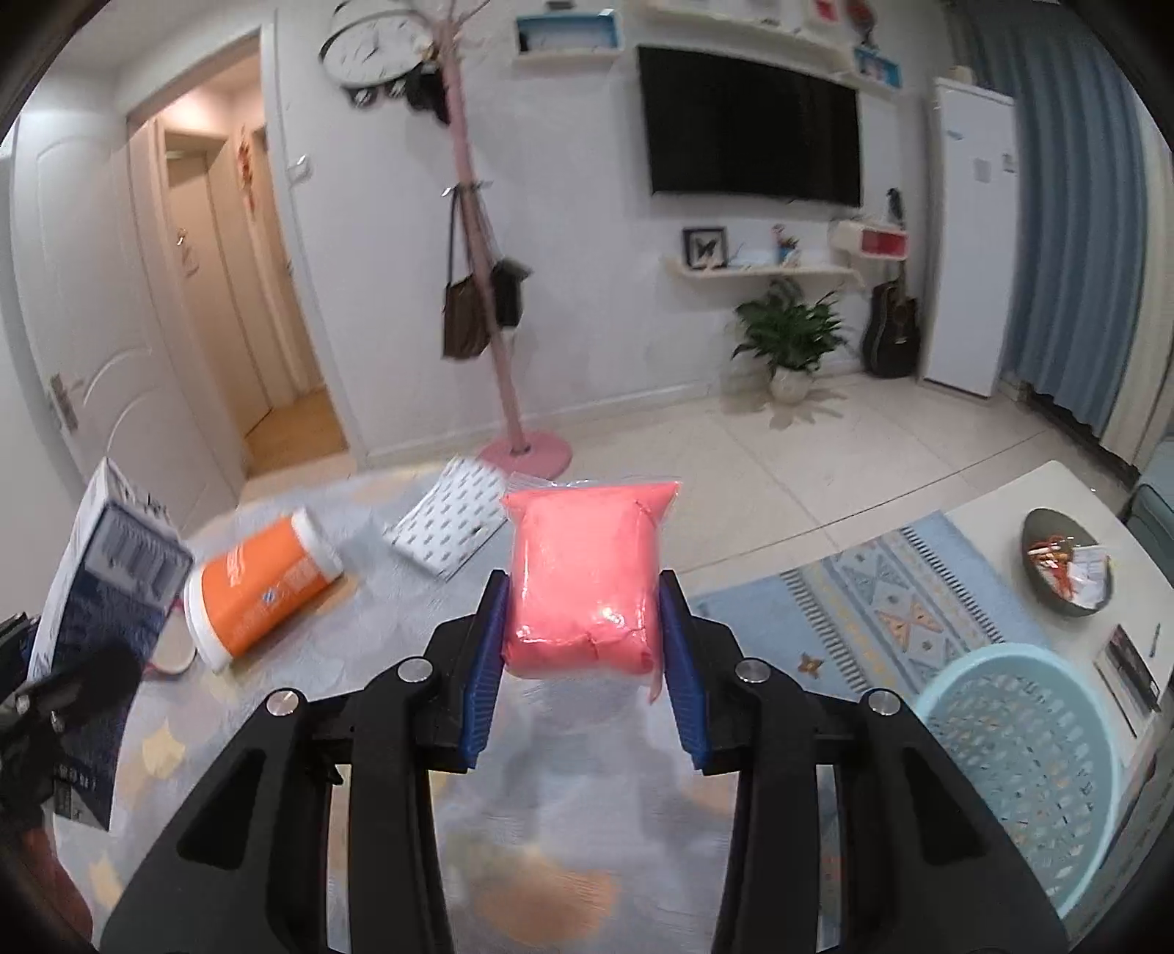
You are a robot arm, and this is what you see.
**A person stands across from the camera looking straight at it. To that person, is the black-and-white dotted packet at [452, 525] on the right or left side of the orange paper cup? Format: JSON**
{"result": "left"}

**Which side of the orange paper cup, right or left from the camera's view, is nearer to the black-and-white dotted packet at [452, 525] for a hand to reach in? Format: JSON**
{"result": "right"}

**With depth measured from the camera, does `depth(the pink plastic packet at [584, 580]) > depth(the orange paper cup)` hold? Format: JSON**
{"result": "no"}

